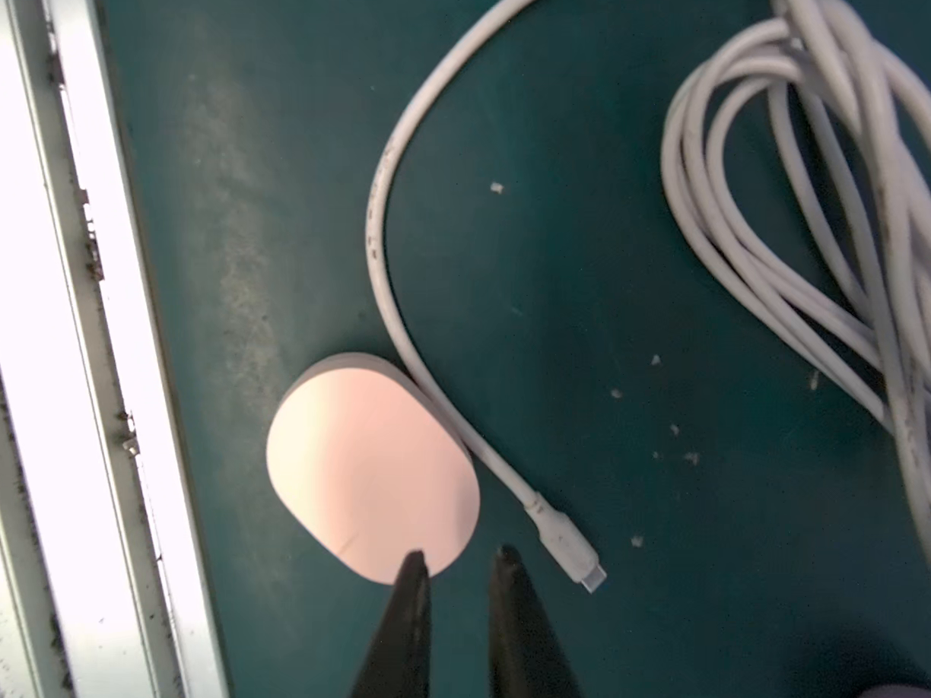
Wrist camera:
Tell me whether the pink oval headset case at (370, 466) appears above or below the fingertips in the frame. above
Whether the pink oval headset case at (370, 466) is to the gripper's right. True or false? false
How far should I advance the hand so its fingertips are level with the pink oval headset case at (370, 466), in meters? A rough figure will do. ~0.04 m
